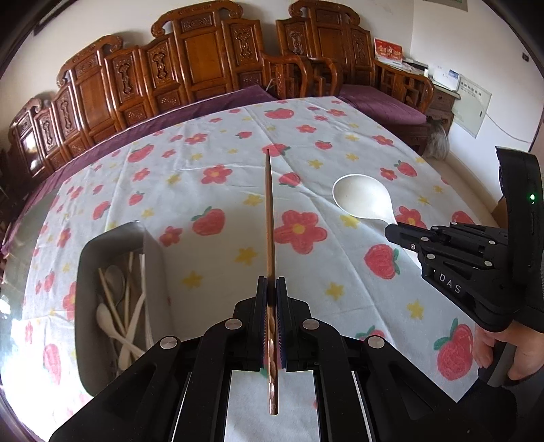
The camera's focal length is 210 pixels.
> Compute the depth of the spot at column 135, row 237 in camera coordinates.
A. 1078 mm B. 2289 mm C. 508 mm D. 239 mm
D
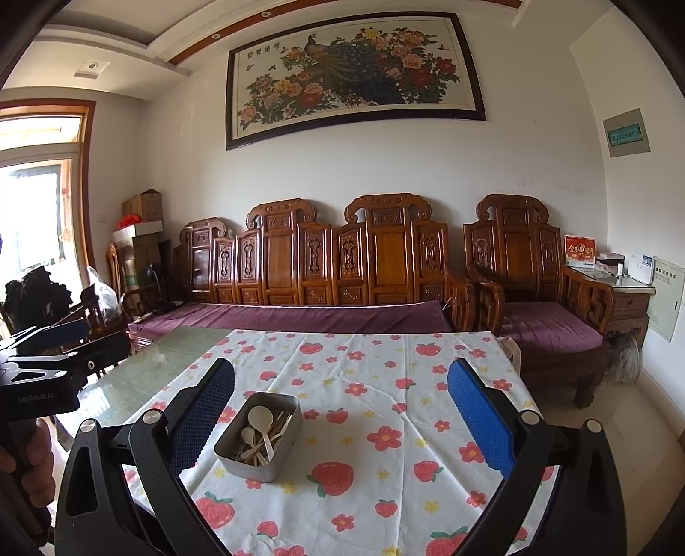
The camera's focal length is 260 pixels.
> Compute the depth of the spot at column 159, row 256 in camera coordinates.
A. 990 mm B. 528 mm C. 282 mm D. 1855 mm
D
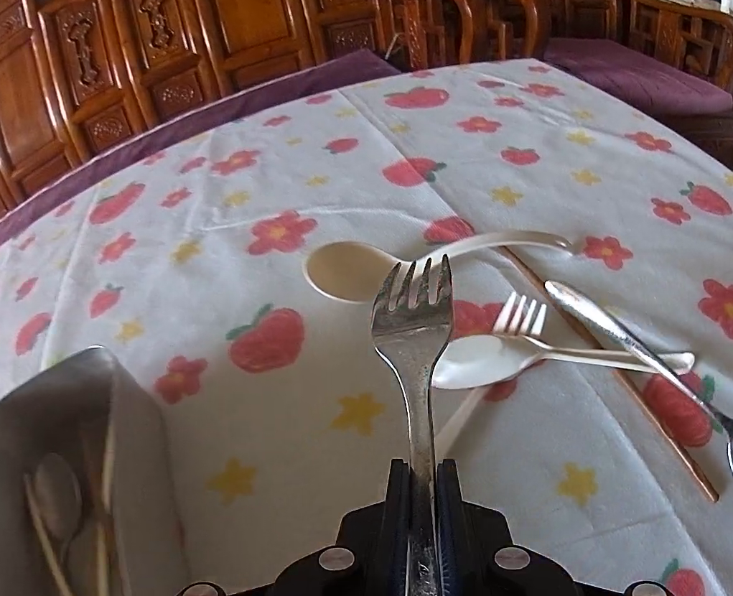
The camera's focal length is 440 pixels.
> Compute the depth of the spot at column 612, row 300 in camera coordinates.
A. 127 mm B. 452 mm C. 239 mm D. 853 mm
C
